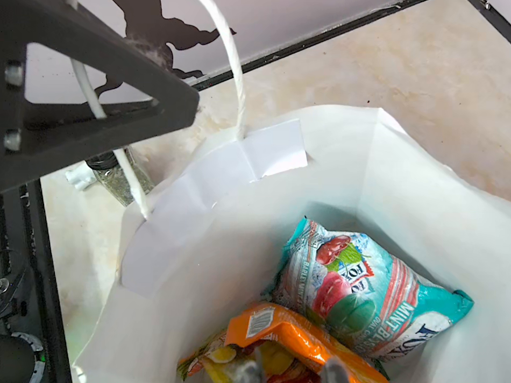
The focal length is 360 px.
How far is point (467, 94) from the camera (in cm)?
52.2
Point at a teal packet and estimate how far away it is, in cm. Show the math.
Location: (343, 282)
Opposite edges: (284, 248), (433, 336)
Apparent span = √((433 - 284)² + (336 - 248)²) = 173 px
True span ≈ 13.5 cm
Distance = focal length × true span / apparent span = 360 × 13.5 / 173 = 28.1 cm
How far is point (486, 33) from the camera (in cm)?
57.2
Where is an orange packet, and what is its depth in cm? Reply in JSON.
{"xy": [271, 322], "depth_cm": 24.0}
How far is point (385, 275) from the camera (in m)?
0.281
